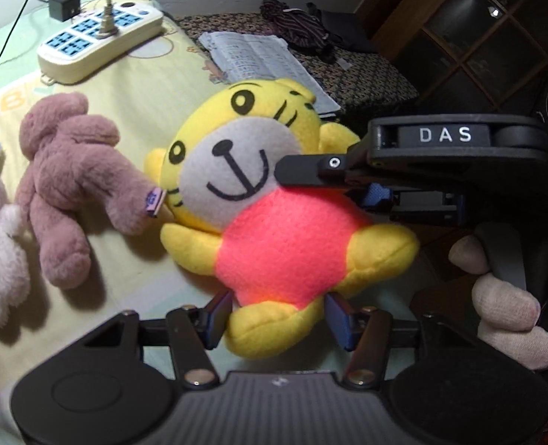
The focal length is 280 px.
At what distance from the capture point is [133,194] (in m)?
0.163

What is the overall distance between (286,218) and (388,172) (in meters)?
0.058

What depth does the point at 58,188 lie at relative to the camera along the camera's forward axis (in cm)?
14.4

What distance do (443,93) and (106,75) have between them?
3.979 feet

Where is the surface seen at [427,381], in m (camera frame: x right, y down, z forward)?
(0.037, 0.039, 0.051)

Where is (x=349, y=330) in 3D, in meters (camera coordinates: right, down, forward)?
(0.029, 0.042, 0.099)

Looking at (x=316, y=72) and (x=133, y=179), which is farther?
(x=316, y=72)

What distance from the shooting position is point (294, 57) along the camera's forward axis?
0.600 metres

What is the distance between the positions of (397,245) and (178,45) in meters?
0.356

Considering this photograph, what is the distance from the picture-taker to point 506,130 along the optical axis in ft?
0.227

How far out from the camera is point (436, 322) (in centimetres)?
8.2

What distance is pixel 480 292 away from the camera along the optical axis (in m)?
0.106

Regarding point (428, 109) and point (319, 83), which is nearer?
point (319, 83)

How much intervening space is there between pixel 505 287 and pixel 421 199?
83 millimetres

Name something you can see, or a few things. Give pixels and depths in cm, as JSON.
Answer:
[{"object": "yellow tiger toy", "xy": [274, 212], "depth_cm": 14.8}, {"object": "power strip", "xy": [99, 37], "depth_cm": 21.5}, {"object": "brown bear", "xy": [73, 182], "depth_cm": 14.8}]

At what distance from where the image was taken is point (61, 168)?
143 millimetres

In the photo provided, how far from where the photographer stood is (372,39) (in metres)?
1.012

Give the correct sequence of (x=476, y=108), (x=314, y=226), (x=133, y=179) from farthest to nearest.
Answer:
(x=476, y=108)
(x=133, y=179)
(x=314, y=226)
